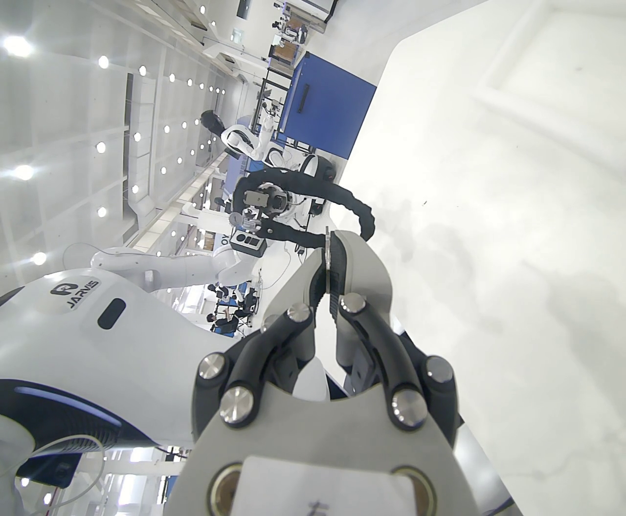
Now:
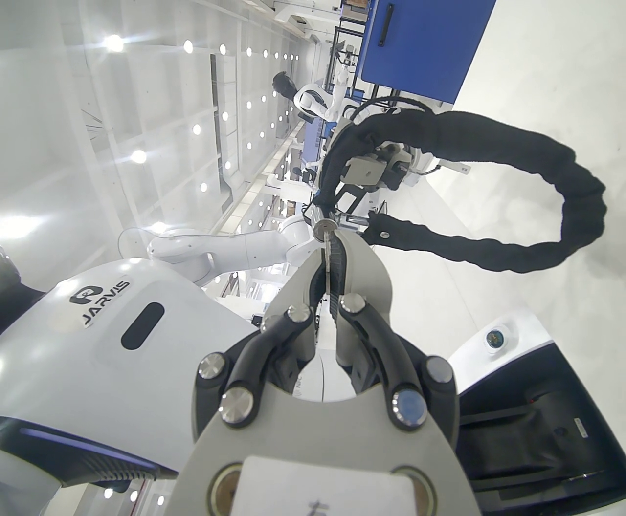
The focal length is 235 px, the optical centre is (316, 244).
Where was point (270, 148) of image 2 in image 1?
[188, 175]
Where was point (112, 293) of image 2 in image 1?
[87, 288]
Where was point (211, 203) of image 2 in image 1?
[110, 230]
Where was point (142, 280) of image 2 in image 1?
[107, 281]
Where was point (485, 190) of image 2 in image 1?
[353, 224]
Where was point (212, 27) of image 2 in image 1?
[132, 49]
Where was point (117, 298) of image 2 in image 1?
[92, 292]
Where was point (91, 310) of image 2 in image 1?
[73, 298]
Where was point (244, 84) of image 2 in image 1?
[162, 109]
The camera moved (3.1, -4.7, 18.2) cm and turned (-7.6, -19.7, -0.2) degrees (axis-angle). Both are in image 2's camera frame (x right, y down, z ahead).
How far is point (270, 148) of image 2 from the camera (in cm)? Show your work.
In image 1: (188, 175)
Lens distortion: small
With the camera's turn undone = (188, 175) rotated by (7.6, 19.7, 0.2) degrees = (276, 149)
Shift in x = 276 - 270 = 6 px, too small to triangulate
Depth by eye ≈ 666.3 cm
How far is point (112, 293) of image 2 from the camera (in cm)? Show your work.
In image 1: (87, 288)
Lens distortion: too large to triangulate
Depth by eye ≈ 29.0 cm
